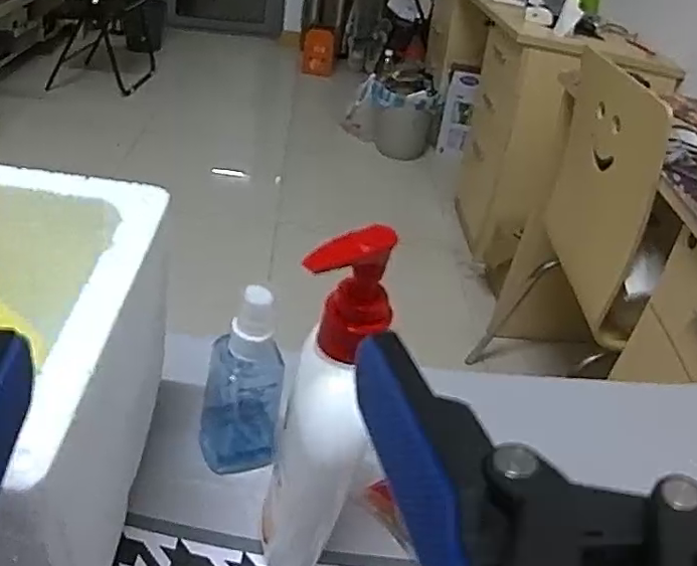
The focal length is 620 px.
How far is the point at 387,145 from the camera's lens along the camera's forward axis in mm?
2480

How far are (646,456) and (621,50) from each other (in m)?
1.576

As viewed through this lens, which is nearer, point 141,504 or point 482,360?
point 141,504

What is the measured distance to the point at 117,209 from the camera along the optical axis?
27.4 cm

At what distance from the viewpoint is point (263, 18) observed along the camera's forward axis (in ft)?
11.873

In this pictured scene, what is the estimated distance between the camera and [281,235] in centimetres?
193.3

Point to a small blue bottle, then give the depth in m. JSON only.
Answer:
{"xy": [242, 385], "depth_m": 0.317}

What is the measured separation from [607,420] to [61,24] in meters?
3.487

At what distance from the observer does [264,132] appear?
2.521m

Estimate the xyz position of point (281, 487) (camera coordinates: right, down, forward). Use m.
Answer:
(-0.027, 0.095, 0.275)

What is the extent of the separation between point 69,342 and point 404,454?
0.474 feet

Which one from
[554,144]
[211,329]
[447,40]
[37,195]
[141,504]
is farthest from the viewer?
[447,40]

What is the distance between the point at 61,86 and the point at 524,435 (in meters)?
2.824

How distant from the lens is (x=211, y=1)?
353.5cm

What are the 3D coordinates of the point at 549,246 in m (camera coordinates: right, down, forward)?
(0.482, -0.070, 1.415)

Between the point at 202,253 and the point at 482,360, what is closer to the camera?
the point at 482,360

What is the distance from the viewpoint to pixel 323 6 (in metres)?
3.377

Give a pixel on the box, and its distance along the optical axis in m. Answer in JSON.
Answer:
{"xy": [90, 401], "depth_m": 0.194}

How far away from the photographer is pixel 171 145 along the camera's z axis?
2.297 metres
